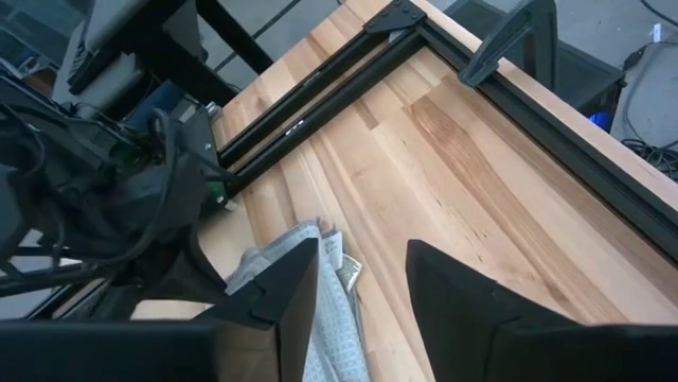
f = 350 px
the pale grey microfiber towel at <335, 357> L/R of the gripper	left
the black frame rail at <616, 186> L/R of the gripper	right
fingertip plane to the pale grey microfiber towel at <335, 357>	14 cm
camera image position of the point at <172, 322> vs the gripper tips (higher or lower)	lower
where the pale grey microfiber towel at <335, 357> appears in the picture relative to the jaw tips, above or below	below
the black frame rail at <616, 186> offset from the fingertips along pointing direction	13 cm
